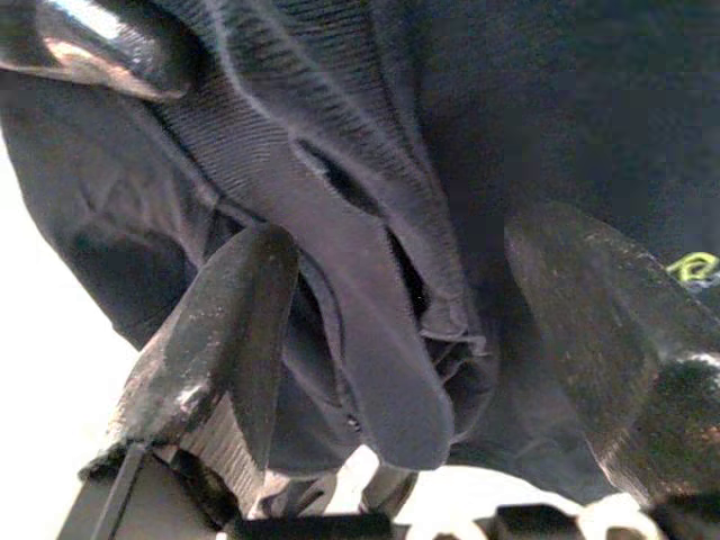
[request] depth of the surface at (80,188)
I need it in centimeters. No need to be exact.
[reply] 16 centimeters
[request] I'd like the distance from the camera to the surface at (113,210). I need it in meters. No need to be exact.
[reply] 0.17 meters
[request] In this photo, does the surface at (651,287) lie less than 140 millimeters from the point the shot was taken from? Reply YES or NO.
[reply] YES
